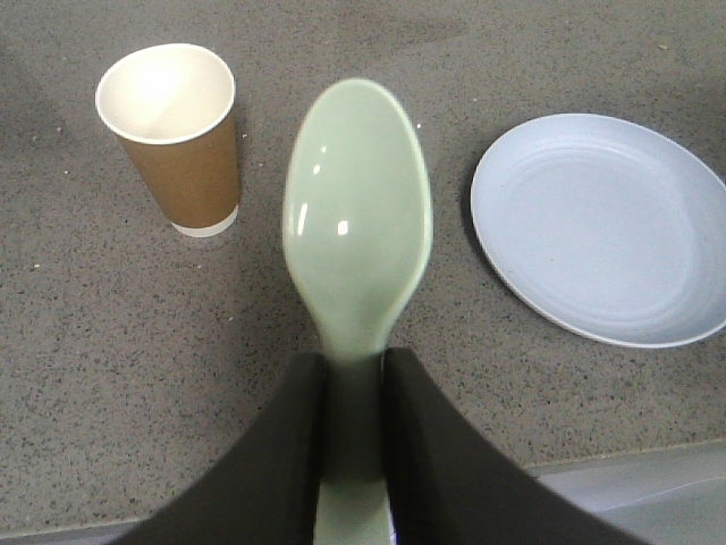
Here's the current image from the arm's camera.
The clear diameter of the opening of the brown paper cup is 82 millimeters.
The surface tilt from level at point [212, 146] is 84°.
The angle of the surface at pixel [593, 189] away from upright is 88°.
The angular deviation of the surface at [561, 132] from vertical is 51°.
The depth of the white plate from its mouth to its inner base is 23 millimeters.
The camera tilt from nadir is 29°.
